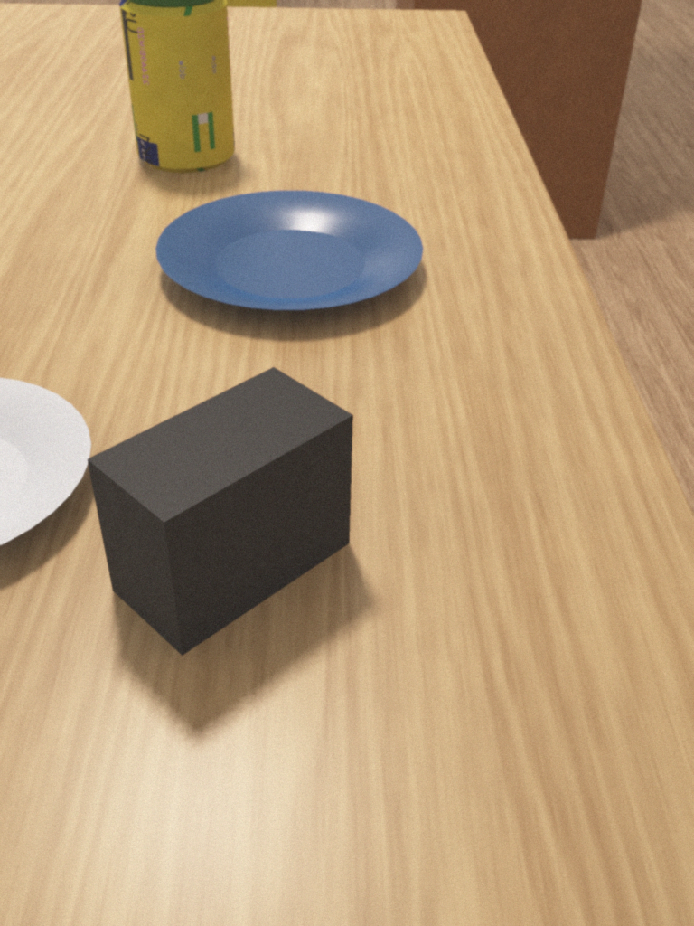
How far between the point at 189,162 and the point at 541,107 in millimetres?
1410

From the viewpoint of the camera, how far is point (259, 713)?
37.8cm

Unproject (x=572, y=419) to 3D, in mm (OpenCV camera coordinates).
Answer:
(128, -25, 539)

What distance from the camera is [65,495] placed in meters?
0.45

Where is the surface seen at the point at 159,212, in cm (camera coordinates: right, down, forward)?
(-14.7, -19.5, 74.3)

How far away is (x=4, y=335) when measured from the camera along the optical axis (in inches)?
23.52

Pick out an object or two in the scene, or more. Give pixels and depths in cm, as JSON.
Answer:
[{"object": "block", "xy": [224, 505], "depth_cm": 37.4}]

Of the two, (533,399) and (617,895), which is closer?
(617,895)

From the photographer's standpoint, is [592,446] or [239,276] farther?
[239,276]

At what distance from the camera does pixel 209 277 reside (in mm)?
644

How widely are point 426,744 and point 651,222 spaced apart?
2.14m

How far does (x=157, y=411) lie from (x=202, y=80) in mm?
356

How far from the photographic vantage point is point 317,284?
0.65 m

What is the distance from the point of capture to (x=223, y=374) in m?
0.57

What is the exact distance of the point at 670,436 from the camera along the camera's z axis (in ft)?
5.27

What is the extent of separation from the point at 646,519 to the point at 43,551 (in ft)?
0.96

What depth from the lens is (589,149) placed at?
6.748ft

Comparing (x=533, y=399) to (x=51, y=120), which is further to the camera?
(x=51, y=120)
